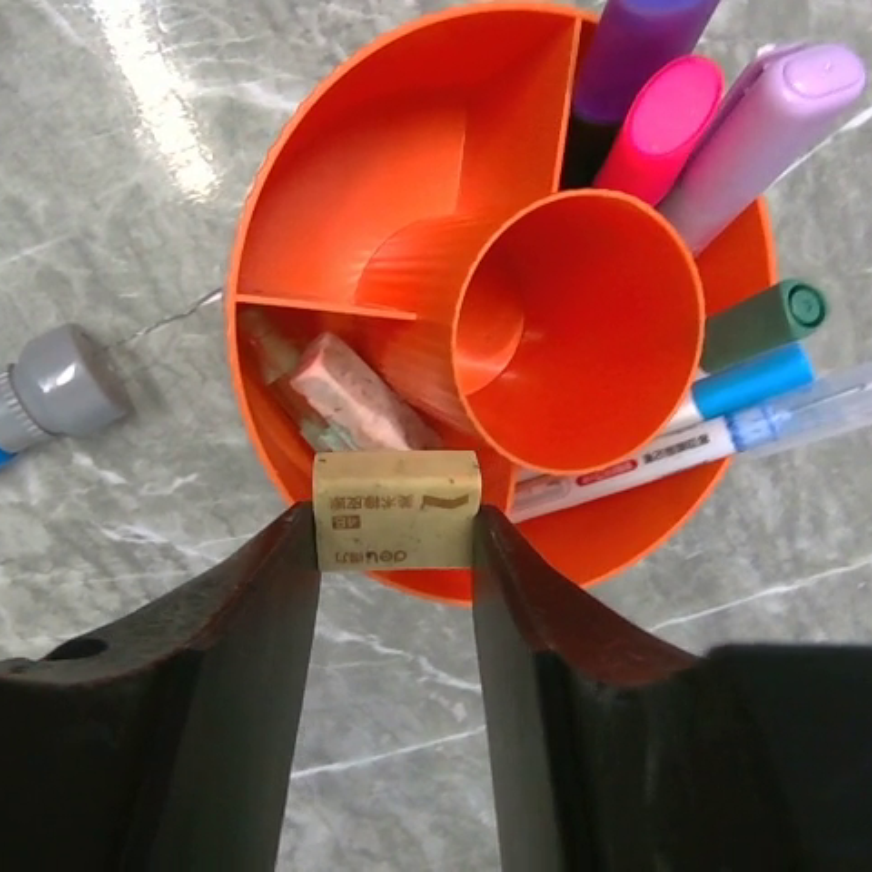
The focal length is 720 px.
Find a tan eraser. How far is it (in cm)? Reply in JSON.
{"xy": [396, 511], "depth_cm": 14.0}
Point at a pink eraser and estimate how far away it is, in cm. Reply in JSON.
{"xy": [353, 389], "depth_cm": 20.4}
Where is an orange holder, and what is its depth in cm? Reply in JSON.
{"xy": [300, 218], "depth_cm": 21.5}
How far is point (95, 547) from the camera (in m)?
0.25
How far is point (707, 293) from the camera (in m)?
0.20
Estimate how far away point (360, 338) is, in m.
0.20
